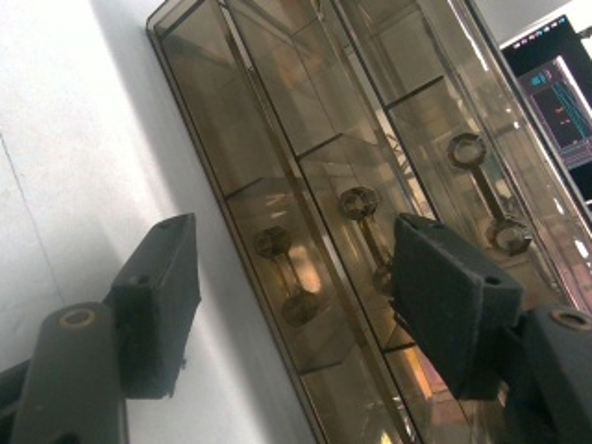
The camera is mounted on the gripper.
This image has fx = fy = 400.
Ranking the spot at [185, 285] and the spot at [295, 250] by distance from the camera, which comes out farther?
Answer:
spot at [295, 250]
Range to the spot at [435, 287] in cm?
Answer:
8.2
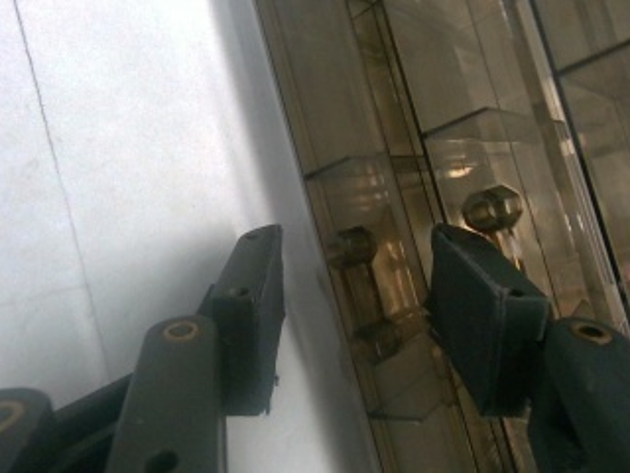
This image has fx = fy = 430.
Ranking the spot at [573, 278] and the spot at [566, 326] by distance from the camera, which comes out farther?
Answer:
spot at [573, 278]
Range to the spot at [63, 160] in cm?
Answer:
8.7
